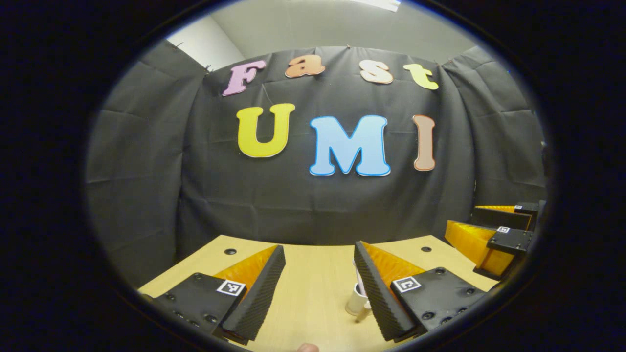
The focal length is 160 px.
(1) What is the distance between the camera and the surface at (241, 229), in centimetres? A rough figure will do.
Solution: 76 centimetres
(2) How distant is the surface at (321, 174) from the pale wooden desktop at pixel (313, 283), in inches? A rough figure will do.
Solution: 20 inches
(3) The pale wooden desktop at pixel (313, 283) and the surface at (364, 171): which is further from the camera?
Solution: the surface at (364, 171)
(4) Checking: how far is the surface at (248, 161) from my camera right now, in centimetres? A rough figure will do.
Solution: 72 centimetres
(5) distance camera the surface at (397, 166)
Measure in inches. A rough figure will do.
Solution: 27 inches
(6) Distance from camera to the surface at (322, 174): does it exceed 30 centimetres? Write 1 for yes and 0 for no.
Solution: 1
